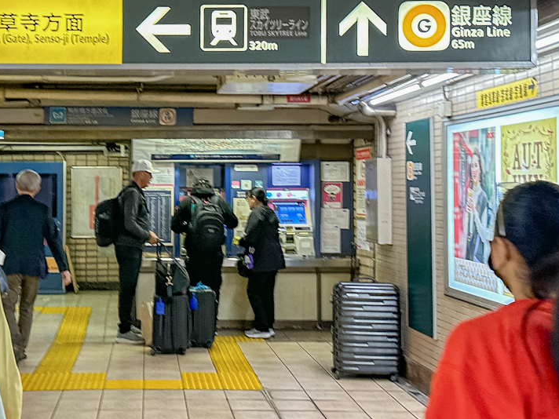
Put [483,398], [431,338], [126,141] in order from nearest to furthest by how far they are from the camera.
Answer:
1. [483,398]
2. [431,338]
3. [126,141]

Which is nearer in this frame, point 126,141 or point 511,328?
point 511,328

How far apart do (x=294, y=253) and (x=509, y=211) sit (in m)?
7.96

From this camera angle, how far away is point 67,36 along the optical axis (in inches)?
133

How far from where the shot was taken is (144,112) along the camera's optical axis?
8.38 metres

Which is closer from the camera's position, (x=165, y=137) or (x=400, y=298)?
(x=400, y=298)

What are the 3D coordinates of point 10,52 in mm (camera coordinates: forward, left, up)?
(3335, 1279, 748)

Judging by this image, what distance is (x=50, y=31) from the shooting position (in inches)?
133

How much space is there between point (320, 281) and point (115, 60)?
6271 millimetres

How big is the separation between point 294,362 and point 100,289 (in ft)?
16.6

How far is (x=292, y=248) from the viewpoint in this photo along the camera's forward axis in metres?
9.57

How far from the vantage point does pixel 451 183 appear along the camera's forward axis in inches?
247

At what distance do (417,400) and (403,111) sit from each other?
2.66 m

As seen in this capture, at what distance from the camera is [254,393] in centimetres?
642

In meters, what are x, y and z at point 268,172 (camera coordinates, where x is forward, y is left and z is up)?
(9.62, 0.16, 0.49)

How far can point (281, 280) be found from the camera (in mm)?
9271

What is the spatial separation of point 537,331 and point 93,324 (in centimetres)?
815

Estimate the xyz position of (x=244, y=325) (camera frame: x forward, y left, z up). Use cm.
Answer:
(928, 46, -141)

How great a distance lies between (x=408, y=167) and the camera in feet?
23.5

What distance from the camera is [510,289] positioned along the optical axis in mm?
1649

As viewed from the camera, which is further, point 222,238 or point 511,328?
point 222,238

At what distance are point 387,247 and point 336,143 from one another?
2.29 meters

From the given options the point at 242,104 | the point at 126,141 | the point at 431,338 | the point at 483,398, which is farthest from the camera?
the point at 126,141
